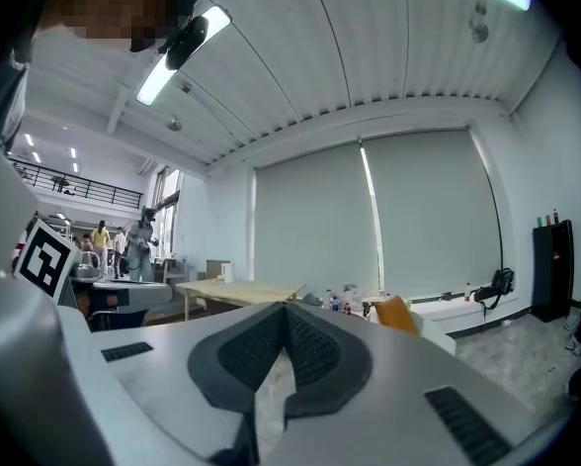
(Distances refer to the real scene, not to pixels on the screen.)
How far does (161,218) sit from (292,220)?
556.3 cm

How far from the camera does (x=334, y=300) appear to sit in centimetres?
138.5

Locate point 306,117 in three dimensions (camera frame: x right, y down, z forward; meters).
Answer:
(0.248, -1.656, 1.829)

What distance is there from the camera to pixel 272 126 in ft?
6.46

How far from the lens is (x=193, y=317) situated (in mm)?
1998

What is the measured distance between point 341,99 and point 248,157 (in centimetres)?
170.0

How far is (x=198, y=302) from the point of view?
8.169 ft

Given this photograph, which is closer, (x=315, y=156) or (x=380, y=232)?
(x=380, y=232)

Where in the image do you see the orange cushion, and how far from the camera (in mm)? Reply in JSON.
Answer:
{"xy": [393, 313], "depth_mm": 1024}

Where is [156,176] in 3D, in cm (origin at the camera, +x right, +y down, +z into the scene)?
(-675.8, -283.8, 572.8)

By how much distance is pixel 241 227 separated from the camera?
226.7cm

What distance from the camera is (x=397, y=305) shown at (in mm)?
1103

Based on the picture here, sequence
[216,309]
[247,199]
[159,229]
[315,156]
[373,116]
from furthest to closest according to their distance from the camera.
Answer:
1. [159,229]
2. [247,199]
3. [315,156]
4. [373,116]
5. [216,309]

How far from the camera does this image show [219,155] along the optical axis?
2557 millimetres

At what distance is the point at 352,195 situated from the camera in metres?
1.82

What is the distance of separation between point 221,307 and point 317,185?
6.181ft

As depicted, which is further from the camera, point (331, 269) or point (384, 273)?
point (331, 269)

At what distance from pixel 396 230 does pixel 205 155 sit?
3.39 meters
